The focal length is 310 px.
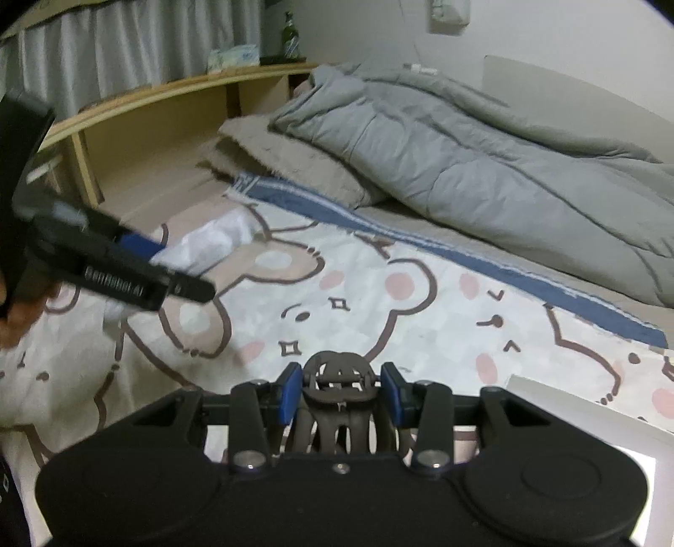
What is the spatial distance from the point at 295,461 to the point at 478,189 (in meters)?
0.624

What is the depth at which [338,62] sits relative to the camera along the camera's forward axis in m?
1.026

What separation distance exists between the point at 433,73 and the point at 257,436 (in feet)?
3.418

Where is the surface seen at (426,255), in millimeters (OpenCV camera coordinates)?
(127, -57, 470)

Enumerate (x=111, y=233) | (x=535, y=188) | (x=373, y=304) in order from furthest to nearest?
1. (x=535, y=188)
2. (x=373, y=304)
3. (x=111, y=233)

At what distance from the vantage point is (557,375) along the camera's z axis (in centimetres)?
32.2

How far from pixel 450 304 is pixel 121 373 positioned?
1.471ft

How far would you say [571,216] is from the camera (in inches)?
18.92

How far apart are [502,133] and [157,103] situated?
1016mm

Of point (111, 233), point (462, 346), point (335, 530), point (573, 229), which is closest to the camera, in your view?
point (335, 530)

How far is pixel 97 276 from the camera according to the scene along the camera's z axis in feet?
0.359

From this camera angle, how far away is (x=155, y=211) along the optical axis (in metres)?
0.640

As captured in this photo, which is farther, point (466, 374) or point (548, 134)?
point (548, 134)

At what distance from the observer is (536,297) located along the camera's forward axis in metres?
0.403

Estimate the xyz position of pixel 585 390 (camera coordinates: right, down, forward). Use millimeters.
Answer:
(311, 127, 299)

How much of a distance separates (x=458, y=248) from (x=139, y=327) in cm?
55.0

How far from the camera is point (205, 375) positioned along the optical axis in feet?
1.111

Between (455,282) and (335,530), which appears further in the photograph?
(455,282)

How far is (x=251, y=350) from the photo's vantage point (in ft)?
1.223

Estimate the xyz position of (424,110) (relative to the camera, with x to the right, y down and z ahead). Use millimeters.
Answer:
(196, -442, 654)

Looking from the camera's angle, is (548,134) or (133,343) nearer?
(133,343)

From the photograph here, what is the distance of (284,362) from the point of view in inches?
14.07

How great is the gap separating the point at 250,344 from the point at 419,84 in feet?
2.577
